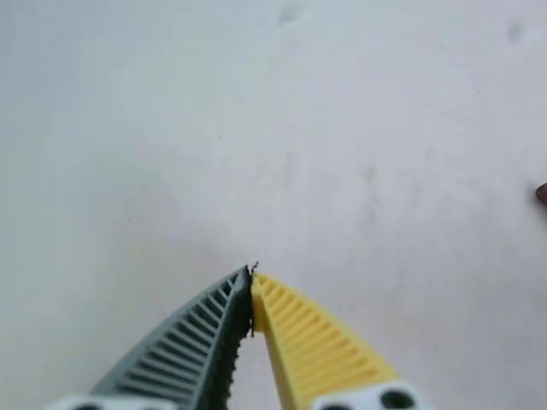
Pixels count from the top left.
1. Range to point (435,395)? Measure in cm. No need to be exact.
15 cm
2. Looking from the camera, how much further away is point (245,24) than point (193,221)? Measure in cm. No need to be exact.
6 cm
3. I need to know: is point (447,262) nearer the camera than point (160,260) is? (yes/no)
Yes
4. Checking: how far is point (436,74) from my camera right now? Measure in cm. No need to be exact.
22 cm
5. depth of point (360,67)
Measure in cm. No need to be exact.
23 cm
